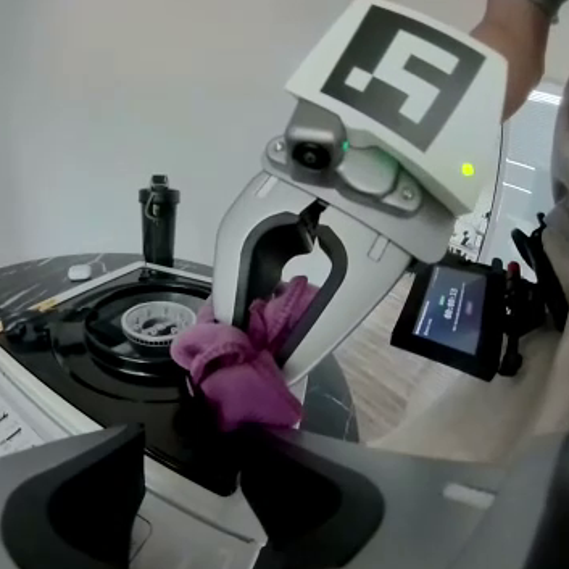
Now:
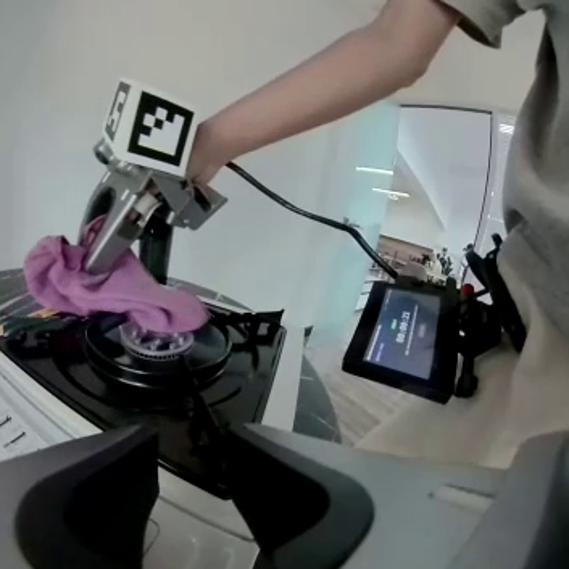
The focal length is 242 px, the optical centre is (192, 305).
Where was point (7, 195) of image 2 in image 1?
[7, 190]
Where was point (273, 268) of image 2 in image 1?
hidden
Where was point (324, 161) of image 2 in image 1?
hidden
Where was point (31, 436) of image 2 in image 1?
[27, 432]
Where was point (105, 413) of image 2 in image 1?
[104, 406]
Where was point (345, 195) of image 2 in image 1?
hidden
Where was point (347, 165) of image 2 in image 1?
hidden
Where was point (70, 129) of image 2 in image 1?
[64, 117]
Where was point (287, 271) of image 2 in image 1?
hidden
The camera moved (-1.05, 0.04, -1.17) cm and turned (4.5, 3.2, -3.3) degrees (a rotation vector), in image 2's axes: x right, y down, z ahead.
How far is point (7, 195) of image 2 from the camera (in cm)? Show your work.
Same point in image 1: (7, 190)
Lens distortion: too large to triangulate
Depth by eye ≈ 66.7 cm
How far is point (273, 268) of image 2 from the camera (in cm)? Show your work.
Same point in image 1: hidden, so can't triangulate
Depth by eye ≈ 145.8 cm
